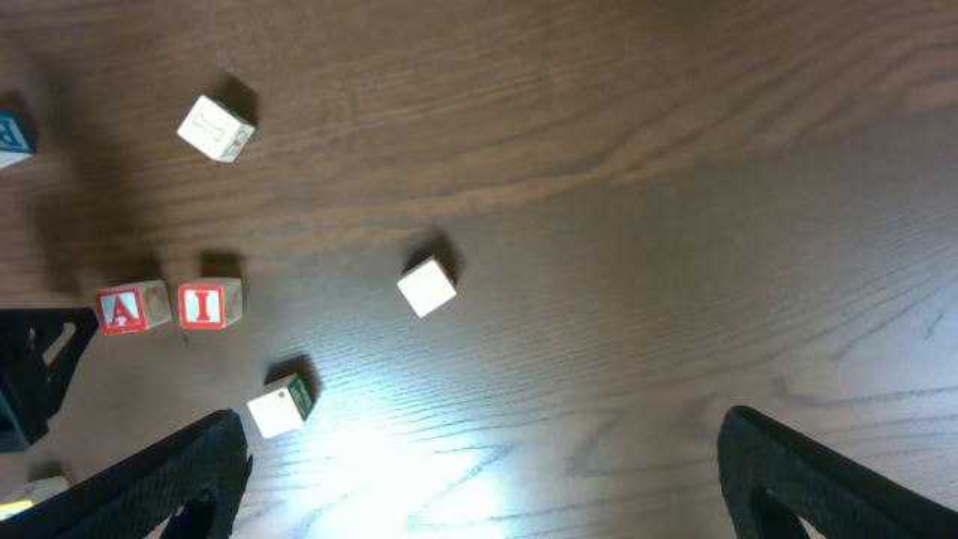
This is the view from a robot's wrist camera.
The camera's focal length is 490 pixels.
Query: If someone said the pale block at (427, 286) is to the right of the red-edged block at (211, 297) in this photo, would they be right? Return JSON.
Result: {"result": "yes"}
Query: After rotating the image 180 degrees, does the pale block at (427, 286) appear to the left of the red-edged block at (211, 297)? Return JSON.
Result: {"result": "yes"}
